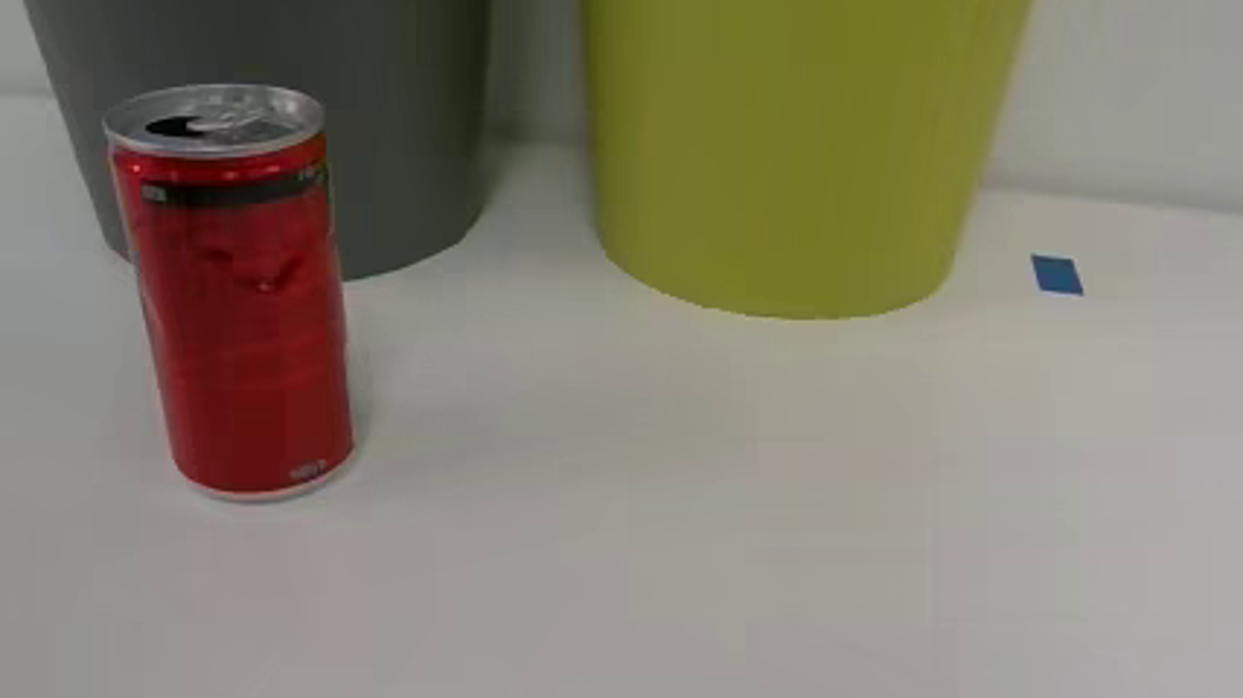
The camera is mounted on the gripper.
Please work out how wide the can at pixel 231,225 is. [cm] 4.9 centimetres.
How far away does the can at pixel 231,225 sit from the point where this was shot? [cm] 27.6 centimetres.
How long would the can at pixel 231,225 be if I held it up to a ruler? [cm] 11.3 centimetres.
